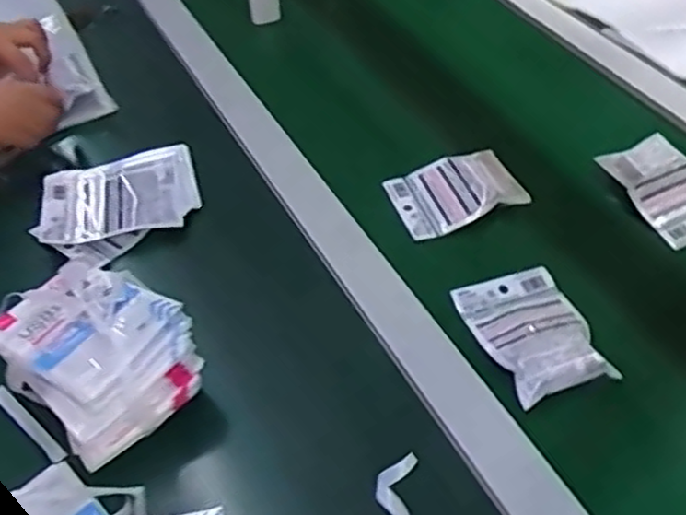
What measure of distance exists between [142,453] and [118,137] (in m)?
0.430

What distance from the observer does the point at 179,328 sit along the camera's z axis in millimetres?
548

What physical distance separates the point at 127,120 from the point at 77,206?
173mm

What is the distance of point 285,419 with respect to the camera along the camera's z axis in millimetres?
750

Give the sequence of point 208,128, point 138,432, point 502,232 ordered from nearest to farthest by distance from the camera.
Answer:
point 138,432 < point 502,232 < point 208,128

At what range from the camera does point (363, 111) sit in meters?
0.931

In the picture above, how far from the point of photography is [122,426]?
0.537 m

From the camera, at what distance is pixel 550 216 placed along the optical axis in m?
0.732

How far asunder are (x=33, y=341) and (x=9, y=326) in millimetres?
29

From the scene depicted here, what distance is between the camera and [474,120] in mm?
941

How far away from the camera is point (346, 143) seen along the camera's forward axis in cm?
93.5

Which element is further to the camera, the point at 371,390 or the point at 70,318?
the point at 371,390

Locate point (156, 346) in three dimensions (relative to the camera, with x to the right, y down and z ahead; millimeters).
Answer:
(-140, 67, 544)

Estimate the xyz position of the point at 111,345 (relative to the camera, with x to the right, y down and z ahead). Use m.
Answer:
(-0.175, 0.066, 0.546)

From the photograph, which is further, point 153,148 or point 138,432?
point 153,148

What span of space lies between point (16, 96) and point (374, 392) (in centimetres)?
51.2

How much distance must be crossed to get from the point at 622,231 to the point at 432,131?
0.319 metres

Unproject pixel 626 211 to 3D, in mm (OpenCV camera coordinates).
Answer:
(286, -46, 728)

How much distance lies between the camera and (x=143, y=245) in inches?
28.34

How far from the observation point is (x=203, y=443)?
1.998 feet

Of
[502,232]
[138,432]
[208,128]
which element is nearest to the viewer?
[138,432]

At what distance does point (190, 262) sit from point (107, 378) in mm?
209
